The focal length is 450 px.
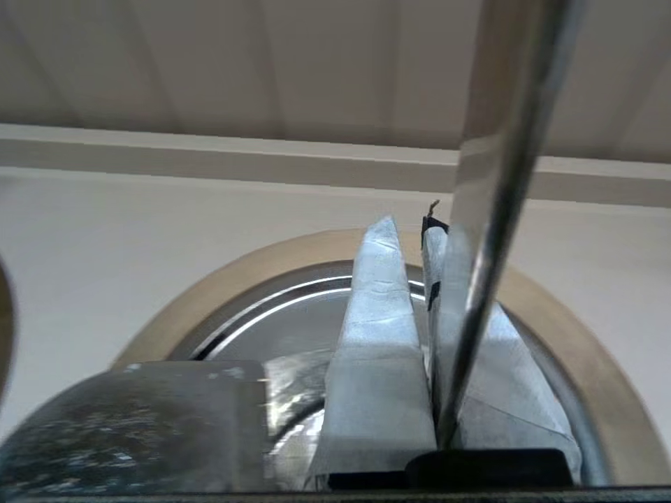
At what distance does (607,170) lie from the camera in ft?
0.944

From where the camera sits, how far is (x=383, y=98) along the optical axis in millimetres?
296

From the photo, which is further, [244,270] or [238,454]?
[244,270]

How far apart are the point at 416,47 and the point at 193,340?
0.214 m

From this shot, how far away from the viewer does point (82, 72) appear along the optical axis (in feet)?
1.025

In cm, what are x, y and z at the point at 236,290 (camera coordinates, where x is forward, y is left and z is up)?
(27.7, 5.9, -2.4)

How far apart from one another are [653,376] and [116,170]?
1.244 ft

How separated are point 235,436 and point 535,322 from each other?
0.589 feet

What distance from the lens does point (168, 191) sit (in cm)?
33.4

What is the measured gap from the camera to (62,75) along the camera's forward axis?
317 millimetres

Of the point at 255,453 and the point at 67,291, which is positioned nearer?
the point at 255,453

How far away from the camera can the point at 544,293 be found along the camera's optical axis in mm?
272

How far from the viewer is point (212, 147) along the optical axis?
31.3 centimetres

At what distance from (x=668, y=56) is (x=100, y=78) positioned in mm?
358

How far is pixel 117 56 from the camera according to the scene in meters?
0.299

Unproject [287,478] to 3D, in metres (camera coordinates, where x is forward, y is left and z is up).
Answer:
(0.221, 0.023, -0.110)

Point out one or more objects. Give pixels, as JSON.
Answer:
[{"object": "thin metal handle", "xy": [497, 210]}]
